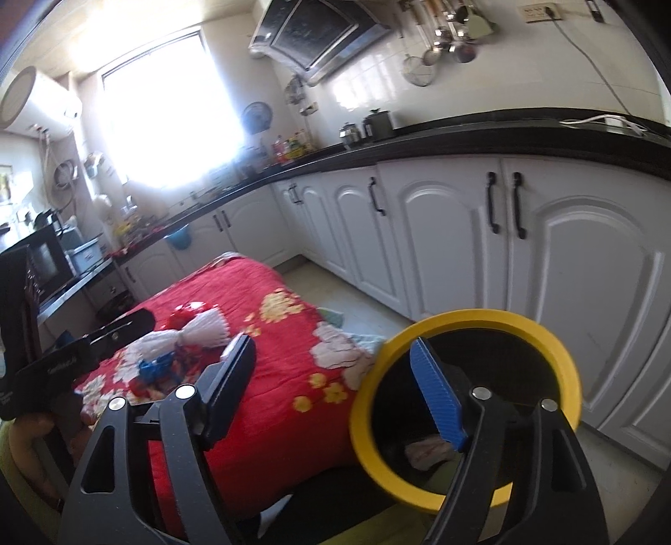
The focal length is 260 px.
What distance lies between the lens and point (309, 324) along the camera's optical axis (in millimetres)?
333

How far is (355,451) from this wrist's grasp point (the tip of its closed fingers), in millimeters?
165

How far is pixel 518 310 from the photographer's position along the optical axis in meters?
0.47

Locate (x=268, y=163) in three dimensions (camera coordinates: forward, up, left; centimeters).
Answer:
(204.5, 97.8, 57.0)

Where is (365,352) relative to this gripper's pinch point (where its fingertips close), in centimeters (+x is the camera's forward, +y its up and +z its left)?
(16.1, -5.3, -3.6)

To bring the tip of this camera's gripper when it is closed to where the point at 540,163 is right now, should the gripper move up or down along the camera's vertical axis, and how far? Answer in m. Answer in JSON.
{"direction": "up", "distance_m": 0.218}

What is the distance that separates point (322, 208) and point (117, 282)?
1.51 m

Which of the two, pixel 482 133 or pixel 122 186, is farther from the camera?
pixel 122 186

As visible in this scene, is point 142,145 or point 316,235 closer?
point 316,235

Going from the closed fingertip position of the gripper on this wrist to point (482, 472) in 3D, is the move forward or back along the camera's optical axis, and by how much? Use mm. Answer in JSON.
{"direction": "back", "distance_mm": 87}

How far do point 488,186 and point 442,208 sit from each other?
16.2cm

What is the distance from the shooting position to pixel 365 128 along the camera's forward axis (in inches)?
44.98

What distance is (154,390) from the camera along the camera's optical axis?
264 millimetres

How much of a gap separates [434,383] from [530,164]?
1.398 ft

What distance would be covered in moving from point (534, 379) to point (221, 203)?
1.82m

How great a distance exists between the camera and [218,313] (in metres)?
0.35

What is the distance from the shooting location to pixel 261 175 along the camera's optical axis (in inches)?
78.16

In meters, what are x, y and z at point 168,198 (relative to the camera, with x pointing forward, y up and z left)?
(1.840, 0.676, 1.438)

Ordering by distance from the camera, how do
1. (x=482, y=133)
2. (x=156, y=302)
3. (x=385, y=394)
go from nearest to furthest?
1. (x=385, y=394)
2. (x=482, y=133)
3. (x=156, y=302)

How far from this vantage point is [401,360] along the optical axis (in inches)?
13.00

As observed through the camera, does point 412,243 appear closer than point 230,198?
Yes

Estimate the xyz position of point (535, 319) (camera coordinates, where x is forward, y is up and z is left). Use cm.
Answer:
(42.9, -9.6, -44.1)

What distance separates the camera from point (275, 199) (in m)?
1.75

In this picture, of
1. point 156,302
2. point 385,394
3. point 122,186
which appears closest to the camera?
point 385,394

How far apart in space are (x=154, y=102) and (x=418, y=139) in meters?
2.46

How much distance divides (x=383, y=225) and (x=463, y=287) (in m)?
0.33

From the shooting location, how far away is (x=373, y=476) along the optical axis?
0.18 m
